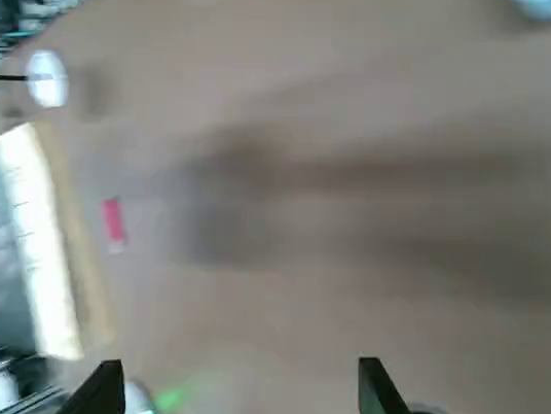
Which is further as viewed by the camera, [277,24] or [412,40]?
[277,24]

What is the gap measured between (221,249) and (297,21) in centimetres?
38.6

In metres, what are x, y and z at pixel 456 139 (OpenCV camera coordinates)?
(0.187, -0.069, 0.415)

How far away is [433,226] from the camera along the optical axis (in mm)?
449

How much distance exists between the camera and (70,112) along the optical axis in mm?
992

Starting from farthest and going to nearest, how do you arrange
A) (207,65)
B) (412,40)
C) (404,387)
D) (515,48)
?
(207,65), (404,387), (412,40), (515,48)

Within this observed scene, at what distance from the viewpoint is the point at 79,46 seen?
0.892 meters

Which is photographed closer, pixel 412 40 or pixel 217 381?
pixel 412 40

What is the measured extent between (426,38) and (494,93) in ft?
0.295

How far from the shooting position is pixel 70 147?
1034 mm

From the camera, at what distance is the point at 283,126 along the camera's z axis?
0.561 m

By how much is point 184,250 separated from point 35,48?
0.733 metres

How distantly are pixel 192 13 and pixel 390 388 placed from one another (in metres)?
0.651

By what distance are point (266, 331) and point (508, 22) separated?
1.742 feet

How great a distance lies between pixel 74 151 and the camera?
3.350 feet

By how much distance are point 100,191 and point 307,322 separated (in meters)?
0.642

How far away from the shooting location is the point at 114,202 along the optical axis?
36.76 inches

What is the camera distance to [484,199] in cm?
40.9

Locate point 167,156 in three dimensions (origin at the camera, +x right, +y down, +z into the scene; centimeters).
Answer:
(-20.6, -9.6, 75.5)

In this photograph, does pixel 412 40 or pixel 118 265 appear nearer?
pixel 412 40

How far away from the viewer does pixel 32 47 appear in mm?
1062

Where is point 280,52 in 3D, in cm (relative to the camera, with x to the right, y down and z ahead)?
(0.6, -20.7, 53.9)

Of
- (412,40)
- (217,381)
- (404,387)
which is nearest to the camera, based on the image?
(412,40)
